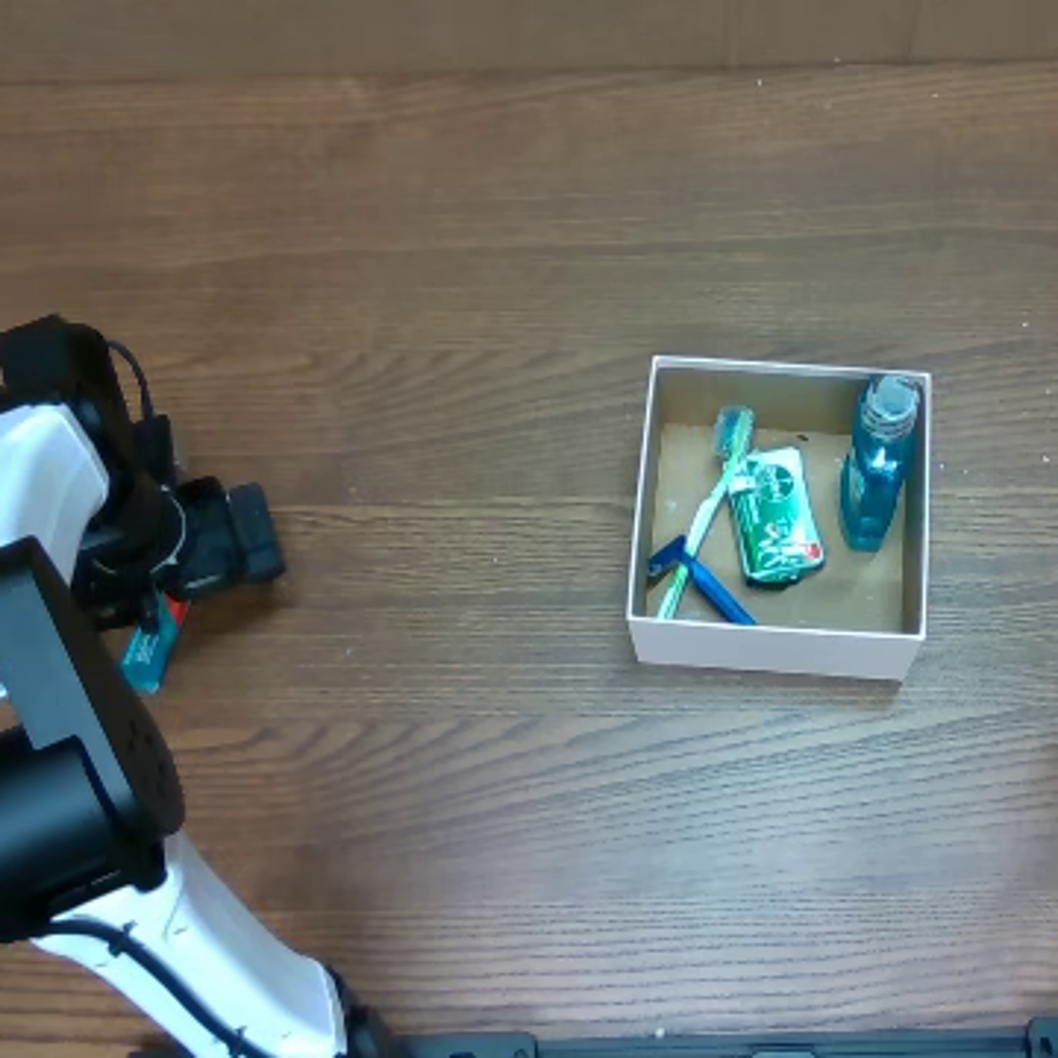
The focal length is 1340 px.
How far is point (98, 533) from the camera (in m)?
0.74
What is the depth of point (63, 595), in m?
0.50
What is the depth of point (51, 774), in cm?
48.8
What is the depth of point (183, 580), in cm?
83.0
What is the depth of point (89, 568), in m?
0.83
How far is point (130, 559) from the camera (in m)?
0.79
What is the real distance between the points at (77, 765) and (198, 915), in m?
0.11
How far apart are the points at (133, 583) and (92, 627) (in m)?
0.32
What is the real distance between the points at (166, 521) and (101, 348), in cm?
10.8
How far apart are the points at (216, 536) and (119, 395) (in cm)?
10.9
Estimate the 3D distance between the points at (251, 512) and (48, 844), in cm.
40.6
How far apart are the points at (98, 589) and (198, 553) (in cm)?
6.2
